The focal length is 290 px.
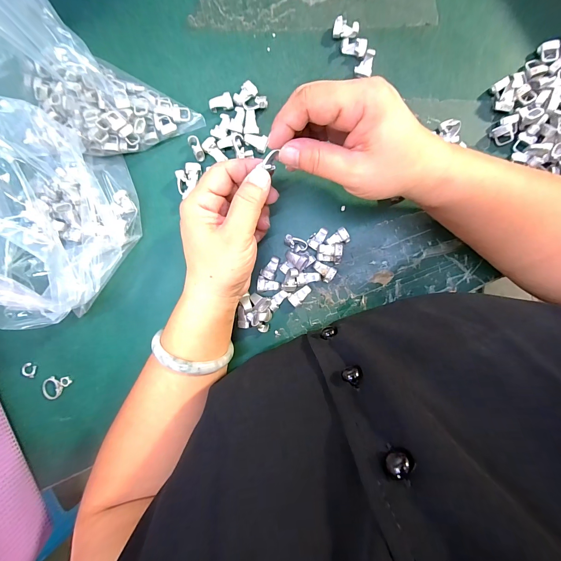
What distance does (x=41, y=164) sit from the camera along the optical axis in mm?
212

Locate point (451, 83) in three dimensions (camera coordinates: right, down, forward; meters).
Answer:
(0.157, -0.181, 0.262)

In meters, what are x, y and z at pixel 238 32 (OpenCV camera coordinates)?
(-0.041, -0.239, 0.275)

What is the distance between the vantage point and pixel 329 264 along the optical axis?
27.7 cm

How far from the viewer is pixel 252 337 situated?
0.286 m

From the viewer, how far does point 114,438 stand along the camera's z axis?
232mm

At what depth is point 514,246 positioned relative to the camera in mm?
213

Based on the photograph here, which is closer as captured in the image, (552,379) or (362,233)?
(552,379)

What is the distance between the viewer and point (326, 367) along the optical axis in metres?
0.167

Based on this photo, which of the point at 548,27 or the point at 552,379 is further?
the point at 548,27

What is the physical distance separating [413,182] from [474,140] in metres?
0.129

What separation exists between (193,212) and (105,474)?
21.6 centimetres

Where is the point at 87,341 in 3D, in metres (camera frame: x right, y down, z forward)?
(-0.203, 0.064, 0.300)

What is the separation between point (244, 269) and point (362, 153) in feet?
0.370

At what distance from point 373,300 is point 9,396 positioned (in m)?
0.395

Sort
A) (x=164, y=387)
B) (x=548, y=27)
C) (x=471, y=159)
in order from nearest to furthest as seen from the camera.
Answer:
1. (x=471, y=159)
2. (x=164, y=387)
3. (x=548, y=27)

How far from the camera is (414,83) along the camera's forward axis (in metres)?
0.265

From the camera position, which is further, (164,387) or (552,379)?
(164,387)

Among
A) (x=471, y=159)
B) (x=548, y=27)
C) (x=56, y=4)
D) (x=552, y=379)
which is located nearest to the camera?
(x=552, y=379)

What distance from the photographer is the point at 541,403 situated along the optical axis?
122 millimetres

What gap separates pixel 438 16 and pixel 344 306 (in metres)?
0.278

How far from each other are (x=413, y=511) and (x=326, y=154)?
18.8 cm

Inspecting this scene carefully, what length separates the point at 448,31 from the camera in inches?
10.25
